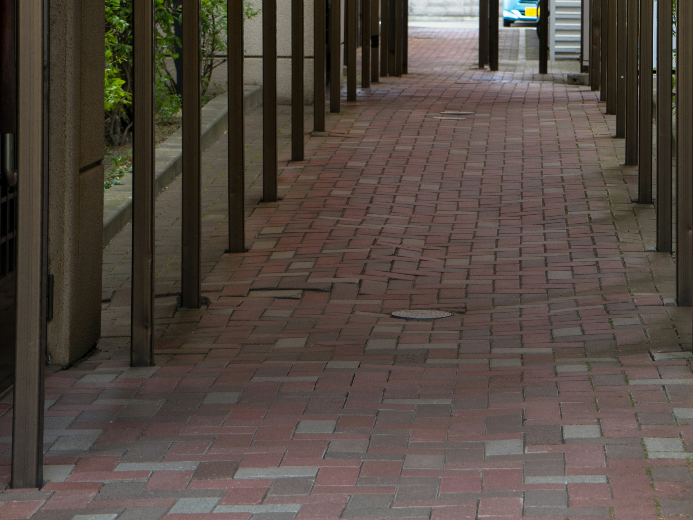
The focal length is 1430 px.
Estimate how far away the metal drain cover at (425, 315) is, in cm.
625.8
